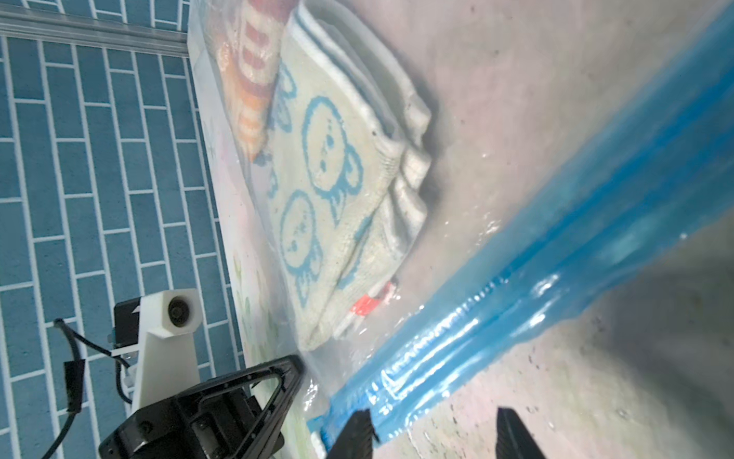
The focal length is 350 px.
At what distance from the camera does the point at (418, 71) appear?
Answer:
Approx. 14.6cm
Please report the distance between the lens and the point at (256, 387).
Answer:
Approx. 30.2cm
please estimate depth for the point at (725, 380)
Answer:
Approx. 6.9cm
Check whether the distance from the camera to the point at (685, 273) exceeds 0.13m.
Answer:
No
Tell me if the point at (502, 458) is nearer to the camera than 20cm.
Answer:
Yes
